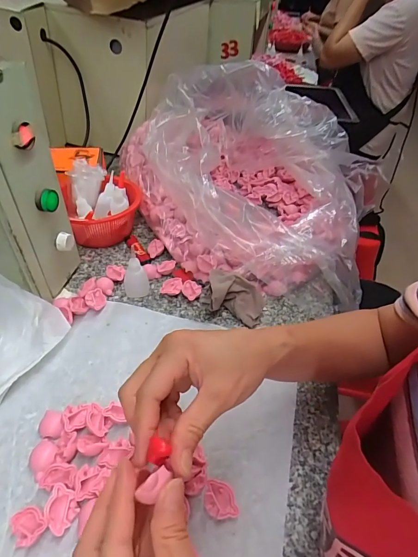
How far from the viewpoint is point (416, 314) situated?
33.3cm

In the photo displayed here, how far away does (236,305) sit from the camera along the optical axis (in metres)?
0.501

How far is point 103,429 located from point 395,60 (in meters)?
1.372

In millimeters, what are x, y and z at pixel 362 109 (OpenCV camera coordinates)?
(553, -608, 1271)

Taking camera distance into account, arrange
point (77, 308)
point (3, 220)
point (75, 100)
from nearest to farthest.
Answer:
point (3, 220)
point (77, 308)
point (75, 100)

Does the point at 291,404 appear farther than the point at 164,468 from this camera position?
Yes

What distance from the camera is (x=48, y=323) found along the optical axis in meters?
0.437

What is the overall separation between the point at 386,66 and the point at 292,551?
137.9 centimetres

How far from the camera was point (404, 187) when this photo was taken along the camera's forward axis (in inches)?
60.24

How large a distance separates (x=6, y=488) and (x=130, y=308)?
0.803ft

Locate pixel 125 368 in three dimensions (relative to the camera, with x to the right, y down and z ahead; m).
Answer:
(-0.104, 0.112, 0.439)

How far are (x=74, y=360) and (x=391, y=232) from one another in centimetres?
158.8

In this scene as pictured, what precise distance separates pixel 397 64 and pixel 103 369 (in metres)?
1.347

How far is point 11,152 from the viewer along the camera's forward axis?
1.234 feet

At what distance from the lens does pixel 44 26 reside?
0.681 meters

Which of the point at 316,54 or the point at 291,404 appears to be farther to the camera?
the point at 316,54

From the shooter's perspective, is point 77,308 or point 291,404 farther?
point 77,308

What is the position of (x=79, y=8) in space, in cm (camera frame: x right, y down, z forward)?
(-24.1, -50.3, 65.6)

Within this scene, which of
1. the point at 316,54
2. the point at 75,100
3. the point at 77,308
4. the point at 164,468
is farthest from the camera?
the point at 316,54

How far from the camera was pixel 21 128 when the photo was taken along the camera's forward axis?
38.0 centimetres

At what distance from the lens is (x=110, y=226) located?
1.863 ft

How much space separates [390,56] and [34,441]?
1.414 metres

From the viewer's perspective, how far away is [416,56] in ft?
4.016
